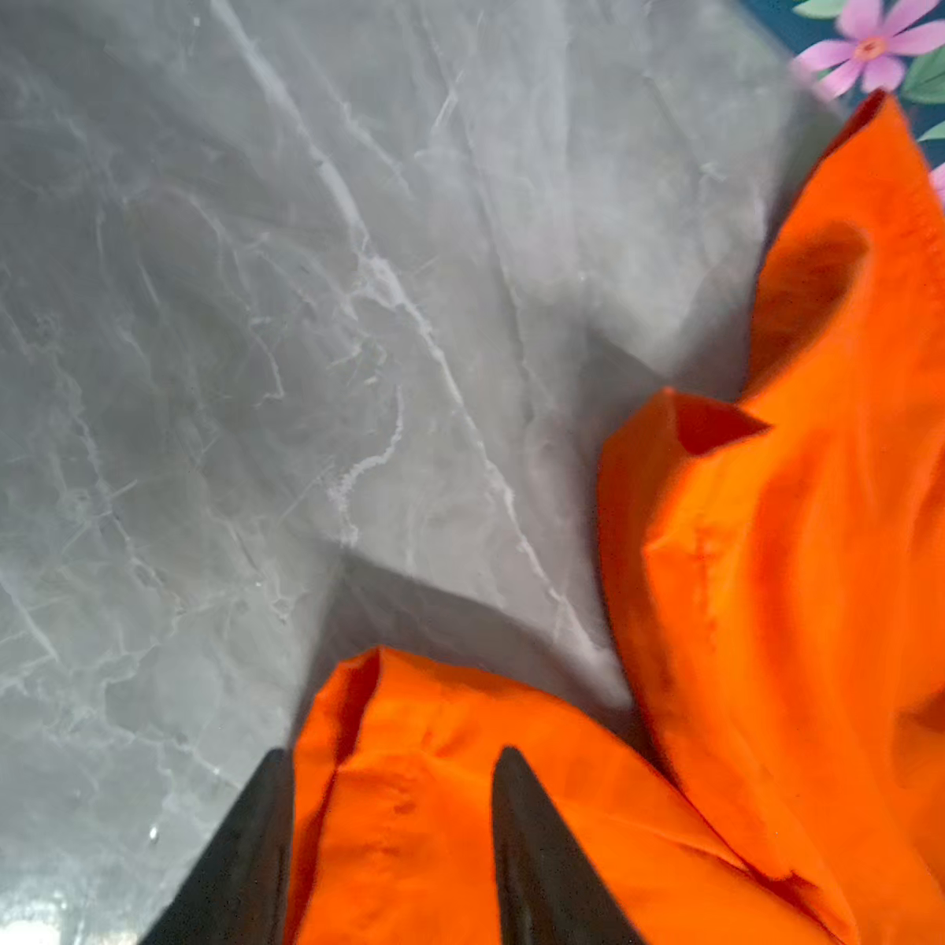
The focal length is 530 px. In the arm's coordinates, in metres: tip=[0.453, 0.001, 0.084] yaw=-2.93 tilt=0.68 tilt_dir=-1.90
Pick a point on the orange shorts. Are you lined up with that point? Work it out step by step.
Orange shorts: pixel (860, 612)
Where the gripper would land if lowered straight down: (302, 688)
Error right in the image ≈ 0.269 m
Error up in the image ≈ 0.007 m
Image right, in the arm's axes = (cos(yaw), sin(yaw)) = (cos(-2.93), sin(-2.93)) = (-0.978, -0.210)
Image up, in the arm's axes = (-sin(yaw), cos(yaw)) = (0.210, -0.978)
Move = error right × image right + error up × image up = 0.269 × (-0.978, -0.210) + 0.007 × (0.210, -0.978) = (-0.262, -0.063) m
New position = tip + move = (0.453, 0.001) + (-0.262, -0.063) = (0.191, -0.062) m
Distance to move = √((-0.262)² + (-0.063)²) = 0.269 m
Lined up (within 0.02 m)? 0.269 ≥ 0.02, so no
